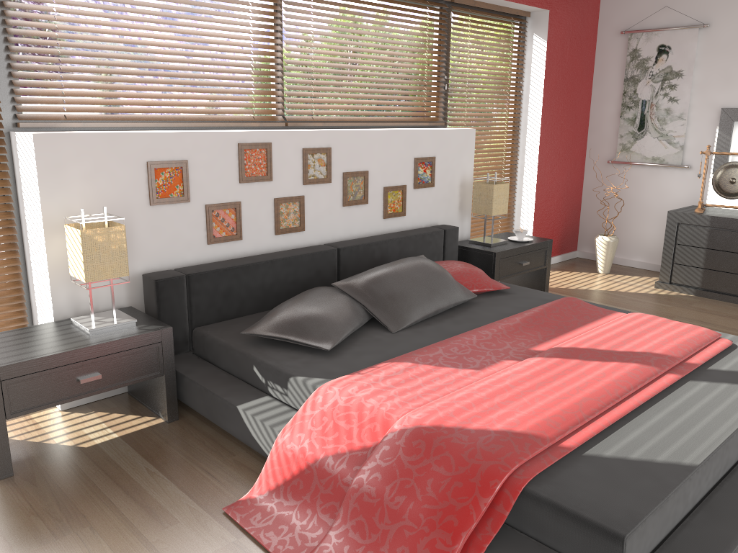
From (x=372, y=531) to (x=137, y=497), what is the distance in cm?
90

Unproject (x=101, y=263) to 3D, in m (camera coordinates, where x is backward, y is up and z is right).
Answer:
(-2.55, 0.05, -1.07)

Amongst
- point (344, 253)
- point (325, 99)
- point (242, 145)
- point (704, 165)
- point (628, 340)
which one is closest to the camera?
point (628, 340)

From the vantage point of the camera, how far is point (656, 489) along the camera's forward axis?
174 cm

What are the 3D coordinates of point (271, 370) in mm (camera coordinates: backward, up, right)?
(-2552, -376, -390)

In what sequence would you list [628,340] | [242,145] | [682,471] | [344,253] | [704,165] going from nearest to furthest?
1. [682,471]
2. [628,340]
3. [242,145]
4. [344,253]
5. [704,165]

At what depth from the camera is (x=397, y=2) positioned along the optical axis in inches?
163

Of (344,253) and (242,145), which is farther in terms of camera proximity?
(344,253)

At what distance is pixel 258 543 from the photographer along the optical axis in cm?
198

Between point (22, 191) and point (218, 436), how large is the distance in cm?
137

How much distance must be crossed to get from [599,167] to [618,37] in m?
1.11

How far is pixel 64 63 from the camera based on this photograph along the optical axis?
290cm

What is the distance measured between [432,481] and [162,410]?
4.65 feet

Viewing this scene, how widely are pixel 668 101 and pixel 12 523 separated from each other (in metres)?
5.29

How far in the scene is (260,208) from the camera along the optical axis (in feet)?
11.1

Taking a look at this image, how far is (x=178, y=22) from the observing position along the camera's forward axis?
3.18 m

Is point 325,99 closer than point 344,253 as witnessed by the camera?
No

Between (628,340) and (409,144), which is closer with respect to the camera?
(628,340)

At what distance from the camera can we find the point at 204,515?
2.11 metres

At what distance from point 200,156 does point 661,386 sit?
2253mm

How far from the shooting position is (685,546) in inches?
66.7

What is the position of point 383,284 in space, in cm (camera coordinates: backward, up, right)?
(-310, -4, 7)

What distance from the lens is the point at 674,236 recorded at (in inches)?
191
